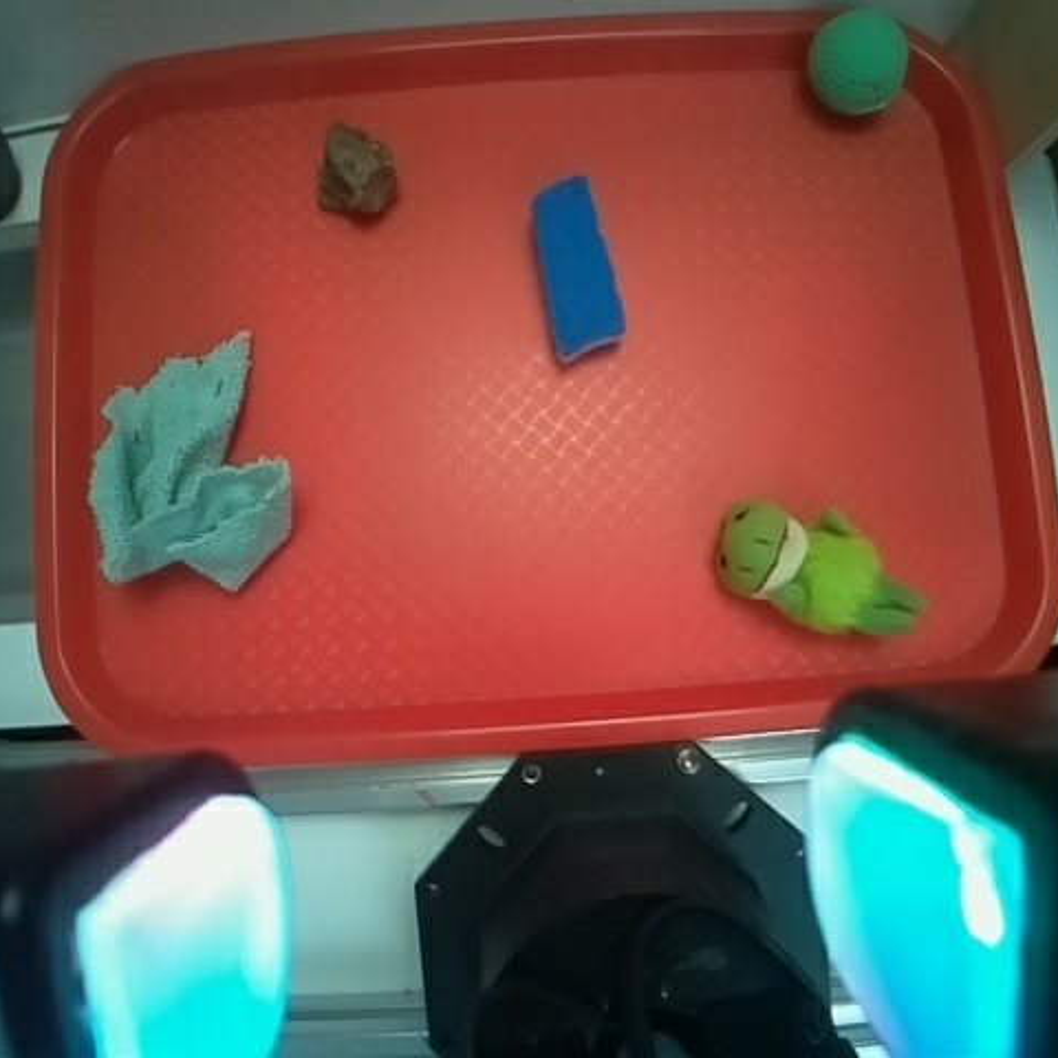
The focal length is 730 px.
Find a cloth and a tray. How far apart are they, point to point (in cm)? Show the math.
Cloth: at (184, 472), depth: about 27.6 cm
Tray: at (549, 704), depth: about 28.5 cm
Offset in the image plane: about 16.7 cm
Depth offset = 28.5 - 27.6 = 0.9 cm
Total distance = sqrt(offset in the image plane^2 + depth offset^2) = sqrt(16.7^2 + 0.9^2) = 16.7 cm
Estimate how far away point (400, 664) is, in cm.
28.9
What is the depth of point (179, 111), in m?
0.305
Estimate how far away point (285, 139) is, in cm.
30.5
